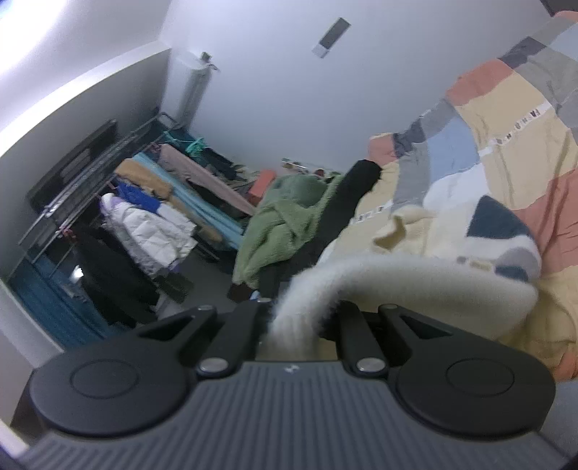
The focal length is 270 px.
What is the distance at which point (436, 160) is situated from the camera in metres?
0.66

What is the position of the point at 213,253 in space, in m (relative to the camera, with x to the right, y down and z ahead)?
(-0.616, 0.237, 2.004)

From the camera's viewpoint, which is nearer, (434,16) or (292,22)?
(434,16)

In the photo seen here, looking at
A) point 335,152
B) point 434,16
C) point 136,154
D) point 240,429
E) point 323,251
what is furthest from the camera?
point 335,152

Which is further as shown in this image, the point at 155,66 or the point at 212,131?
the point at 212,131

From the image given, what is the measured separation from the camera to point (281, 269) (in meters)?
0.96

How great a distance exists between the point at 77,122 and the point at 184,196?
1.10m

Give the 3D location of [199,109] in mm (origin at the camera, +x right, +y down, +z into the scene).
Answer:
(-951, -1153, 2442)

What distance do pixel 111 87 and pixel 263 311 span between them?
233.5 centimetres

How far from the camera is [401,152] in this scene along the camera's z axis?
34.45 inches

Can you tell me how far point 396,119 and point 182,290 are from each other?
2.24 m

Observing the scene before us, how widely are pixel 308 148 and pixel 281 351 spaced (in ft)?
7.81

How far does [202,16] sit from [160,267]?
6.765 ft

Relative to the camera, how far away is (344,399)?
4.5 centimetres

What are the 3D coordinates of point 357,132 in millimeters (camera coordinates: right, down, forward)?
(523, -731, 2064)

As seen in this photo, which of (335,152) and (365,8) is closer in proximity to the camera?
(365,8)

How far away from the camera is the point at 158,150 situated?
2.03 metres

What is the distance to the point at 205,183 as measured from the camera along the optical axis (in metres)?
2.06

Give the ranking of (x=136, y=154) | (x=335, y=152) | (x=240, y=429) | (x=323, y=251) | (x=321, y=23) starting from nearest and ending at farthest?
(x=240, y=429) < (x=323, y=251) < (x=321, y=23) < (x=136, y=154) < (x=335, y=152)

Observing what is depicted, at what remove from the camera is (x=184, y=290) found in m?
2.12

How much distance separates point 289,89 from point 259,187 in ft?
3.12

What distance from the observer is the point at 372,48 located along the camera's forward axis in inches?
60.36

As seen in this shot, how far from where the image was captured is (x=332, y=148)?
2.27 m
